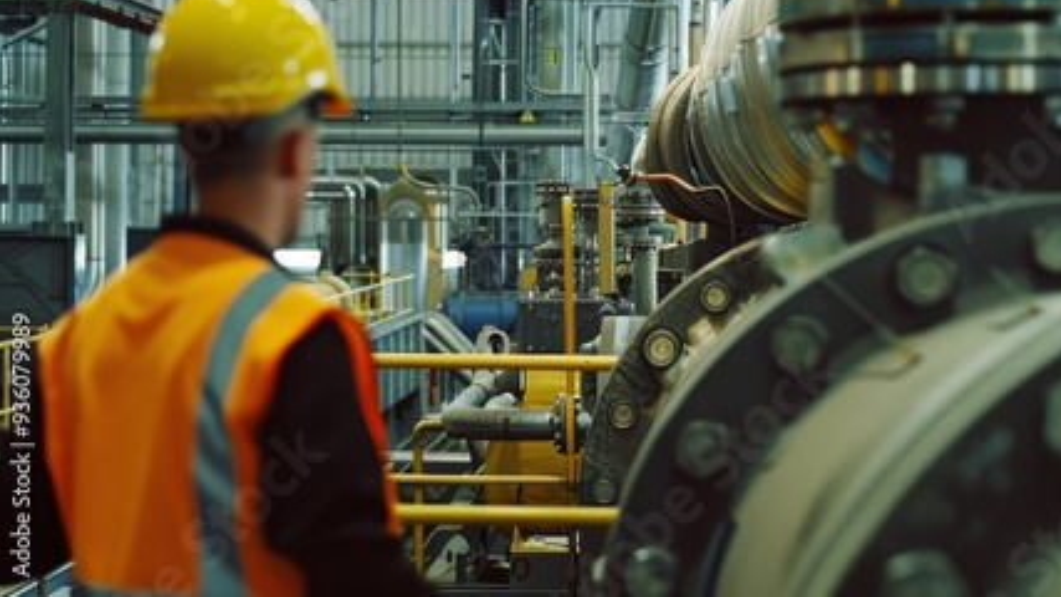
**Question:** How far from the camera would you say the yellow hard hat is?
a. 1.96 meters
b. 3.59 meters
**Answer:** b

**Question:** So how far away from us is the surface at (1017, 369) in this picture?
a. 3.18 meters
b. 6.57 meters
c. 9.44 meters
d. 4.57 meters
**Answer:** a

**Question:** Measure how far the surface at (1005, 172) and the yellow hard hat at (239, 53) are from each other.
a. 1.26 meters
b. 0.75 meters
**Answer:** a

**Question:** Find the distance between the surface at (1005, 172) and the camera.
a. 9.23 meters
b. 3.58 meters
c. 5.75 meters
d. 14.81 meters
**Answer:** b

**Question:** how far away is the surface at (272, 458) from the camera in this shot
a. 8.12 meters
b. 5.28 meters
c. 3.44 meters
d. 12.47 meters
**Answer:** c

